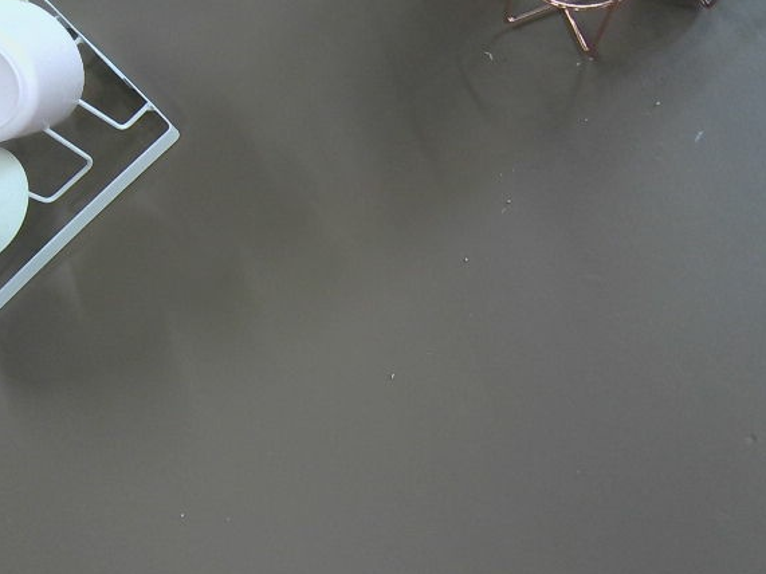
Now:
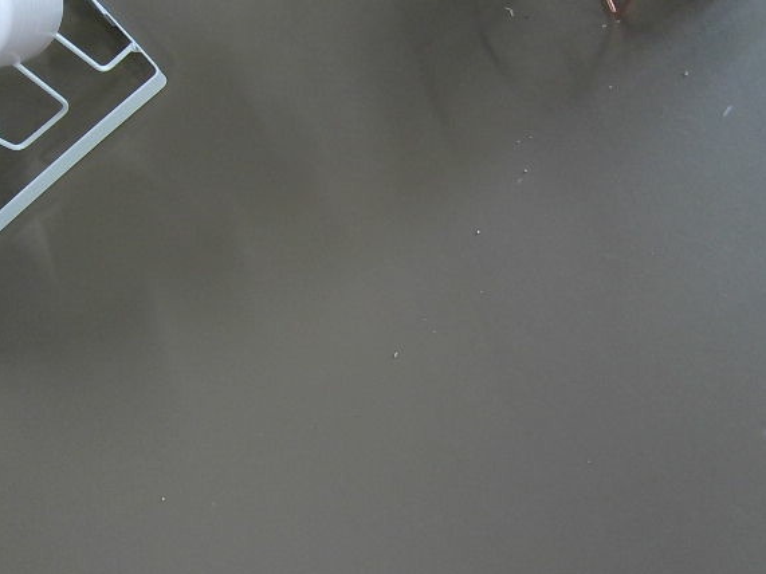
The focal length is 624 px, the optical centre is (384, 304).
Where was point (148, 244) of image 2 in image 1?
[165, 283]
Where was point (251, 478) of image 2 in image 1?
[263, 496]
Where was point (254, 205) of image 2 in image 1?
[260, 244]
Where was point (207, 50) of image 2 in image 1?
[214, 105]
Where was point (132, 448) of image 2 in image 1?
[154, 471]
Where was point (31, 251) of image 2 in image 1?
[61, 293]
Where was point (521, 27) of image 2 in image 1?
[500, 69]
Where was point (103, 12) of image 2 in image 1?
[122, 77]
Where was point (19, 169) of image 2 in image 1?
[50, 219]
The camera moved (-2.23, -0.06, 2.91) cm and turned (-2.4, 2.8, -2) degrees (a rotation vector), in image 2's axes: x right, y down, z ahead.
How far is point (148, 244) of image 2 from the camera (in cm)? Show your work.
In image 1: (165, 283)
Lens distortion: small
Without the rotation = (165, 283) rotated by (2.4, -2.8, 2) degrees = (131, 248)
Shift in x = 131 - 148 = -17 px
Pixels from centre = 131 - 384 = -253 px
Depth = (focal length * move right - pixels from centre * move ahead) / shift = (624 * (-2.23) - (-253) * 2.91) / (-17) = (-1391.52 - (-736.23)) / (-17) = -655.29 / (-17) = 38.5 cm
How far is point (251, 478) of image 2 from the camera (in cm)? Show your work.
In image 1: (263, 496)
Lens distortion: small
Without the rotation = (263, 496) rotated by (2.4, -2.8, 2) degrees = (226, 465)
Shift in x = 226 - 251 = -25 px
Pixels from centre = 226 - 384 = -158 px
Depth = (focal length * move right - pixels from centre * move ahead) / shift = (624 * (-2.23) - (-158) * 2.91) / (-25) = (-1391.52 - (-459.78)) / (-25) = -931.74 / (-25) = 37.3 cm
